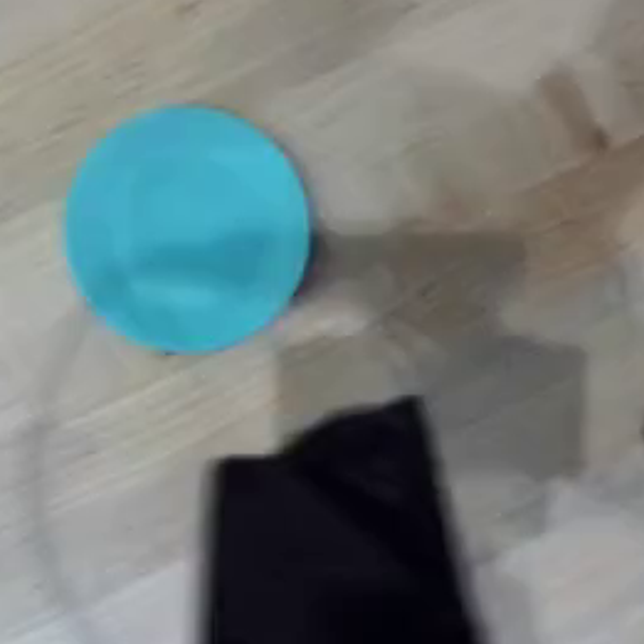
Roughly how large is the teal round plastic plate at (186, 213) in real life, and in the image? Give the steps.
Physical span ≈ 11.4 cm
Edges: (187, 107), (187, 351)
Span in the image = 351 - 107 = 244 px
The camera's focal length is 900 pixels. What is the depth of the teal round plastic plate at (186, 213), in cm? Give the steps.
Distance = focal length * physical span / span in the image = 900 * 11.4 / 244 = 42.0 cm
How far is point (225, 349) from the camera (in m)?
0.43
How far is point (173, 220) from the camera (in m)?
0.42
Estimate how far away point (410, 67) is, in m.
0.43
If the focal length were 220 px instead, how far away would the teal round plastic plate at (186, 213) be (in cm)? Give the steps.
Distance = focal length * physical span / span in the image = 220 * 11.4 / 244 = 10.3 cm
